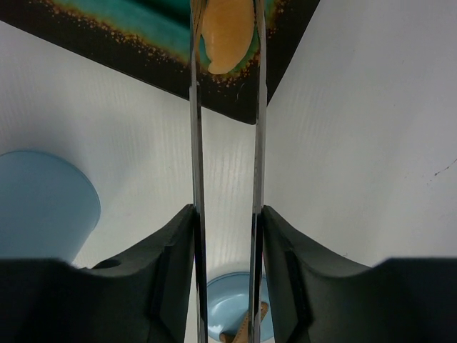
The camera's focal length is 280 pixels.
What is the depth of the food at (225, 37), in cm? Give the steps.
Physical span ~ 3.2 cm
Edges: (203, 37), (251, 37)
Apparent span = 251 - 203 = 48 px
Depth = focal length * physical span / apparent span = 280 * 3.2 / 48 = 18.7 cm
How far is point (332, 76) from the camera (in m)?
0.216
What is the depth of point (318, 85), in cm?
21.9
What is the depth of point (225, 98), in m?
0.202
